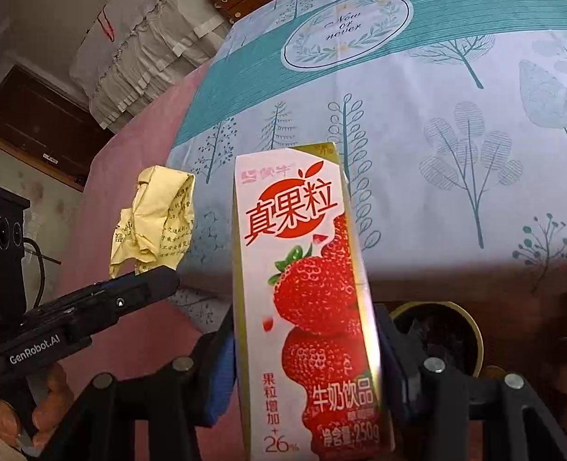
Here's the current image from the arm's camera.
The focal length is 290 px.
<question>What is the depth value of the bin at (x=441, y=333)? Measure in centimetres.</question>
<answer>~56.5 centimetres</answer>
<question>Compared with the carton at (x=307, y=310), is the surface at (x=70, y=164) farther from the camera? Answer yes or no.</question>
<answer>yes</answer>
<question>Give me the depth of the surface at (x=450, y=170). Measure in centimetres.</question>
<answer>~17.4 centimetres</answer>
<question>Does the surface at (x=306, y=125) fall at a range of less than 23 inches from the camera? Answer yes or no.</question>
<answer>yes</answer>
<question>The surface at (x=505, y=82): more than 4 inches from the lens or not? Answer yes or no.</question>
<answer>yes</answer>
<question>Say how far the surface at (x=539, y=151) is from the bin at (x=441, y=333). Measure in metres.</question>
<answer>~0.560 metres</answer>
